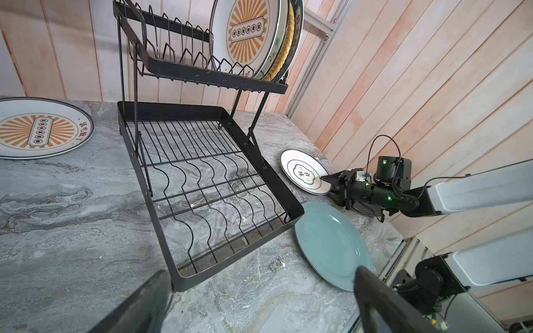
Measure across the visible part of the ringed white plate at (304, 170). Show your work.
Actual size: about 20.2 cm
Edge pixels: (282, 153), (329, 190)
Apparent size = sqrt((329 - 282)^2 + (190 - 153)^2) = 60 px
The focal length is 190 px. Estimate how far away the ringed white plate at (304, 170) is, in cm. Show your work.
Distance = focal length * actual size / apparent size = 190 * 20.2 / 60 = 64.0 cm
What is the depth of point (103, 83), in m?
0.501
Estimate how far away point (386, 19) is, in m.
0.659
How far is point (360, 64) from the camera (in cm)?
74.0
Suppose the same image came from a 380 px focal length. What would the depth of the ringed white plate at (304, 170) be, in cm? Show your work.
Distance = focal length * actual size / apparent size = 380 * 20.2 / 60 = 127.9 cm
